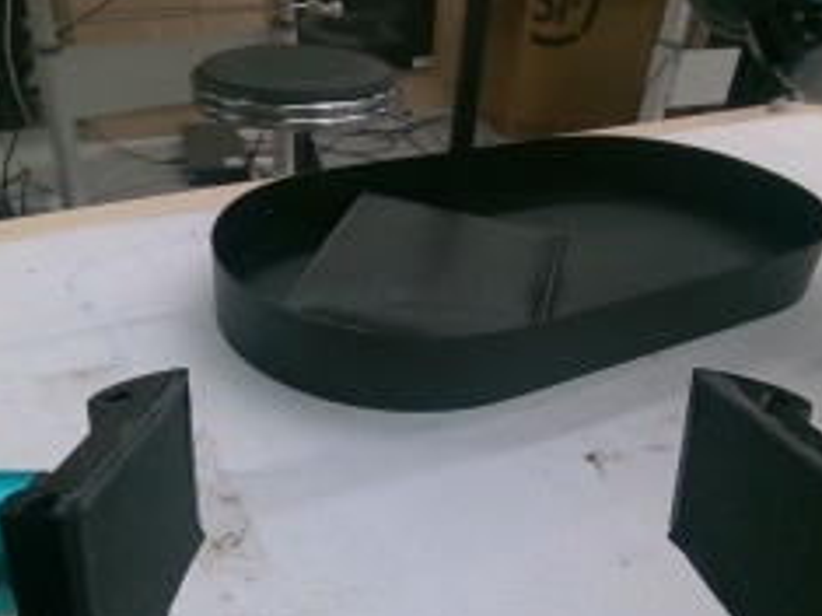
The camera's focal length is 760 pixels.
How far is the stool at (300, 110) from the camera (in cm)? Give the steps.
True span ≈ 27.9 cm
Edge pixels: (204, 110), (393, 110)
Span in pixels = 393 - 204 = 189 px
Depth = focal length * true span / span in pixels = 760 * 27.9 / 189 = 112.2 cm
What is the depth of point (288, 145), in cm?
120.0
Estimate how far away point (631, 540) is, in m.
0.217
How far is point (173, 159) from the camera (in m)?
2.258
